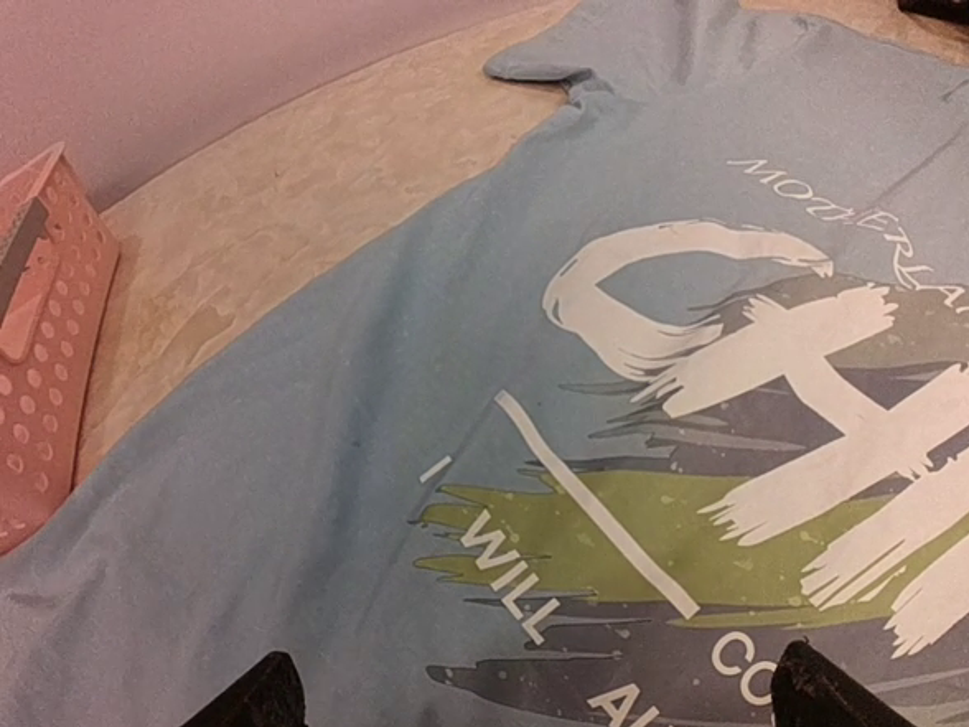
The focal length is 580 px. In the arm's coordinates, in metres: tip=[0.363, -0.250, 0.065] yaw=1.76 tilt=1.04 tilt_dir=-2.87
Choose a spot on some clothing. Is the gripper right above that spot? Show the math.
Clothing: pixel (701, 345)
Spot straight below the gripper: (565, 699)
Offset right in the picture: about 0.050 m
Offset up in the picture: about 0.107 m
Picture right, in the arm's axes = (cos(yaw), sin(yaw)) = (cos(1.76), sin(1.76)) = (-0.188, 0.982)
Picture up, in the arm's axes = (-sin(yaw), cos(yaw)) = (-0.982, -0.188)
Move = offset right * picture right + offset up * picture up = 0.050 * (-0.188, 0.982) + 0.107 * (-0.982, -0.188) = (-0.114, 0.029) m
New position = tip + move = (0.363, -0.250) + (-0.114, 0.029) = (0.249, -0.221) m
Length of the move = sqrt((-0.114)^2 + 0.029^2) = 0.118 m
Lined up (within 0.02 m)? 0.118 >= 0.02, so no
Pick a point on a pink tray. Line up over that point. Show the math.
Pink tray: pixel (56, 246)
Spot straight below the gripper: (565, 699)
Offset right in the picture: about -0.242 m
Offset up in the picture: about 0.179 m
Picture right, in the arm's axes = (cos(yaw), sin(yaw)) = (cos(1.76), sin(1.76)) = (-0.188, 0.982)
Picture up, in the arm's axes = (-sin(yaw), cos(yaw)) = (-0.982, -0.188)
Move = offset right * picture right + offset up * picture up = -0.242 * (-0.188, 0.982) + 0.179 * (-0.982, -0.188) = (-0.130, -0.271) m
New position = tip + move = (0.363, -0.250) + (-0.130, -0.271) = (0.233, -0.521) m
Length of the move = sqrt((-0.130)^2 + (-0.271)^2) = 0.301 m
Lined up before moving (within 0.02 m)? 0.301 >= 0.02, so no
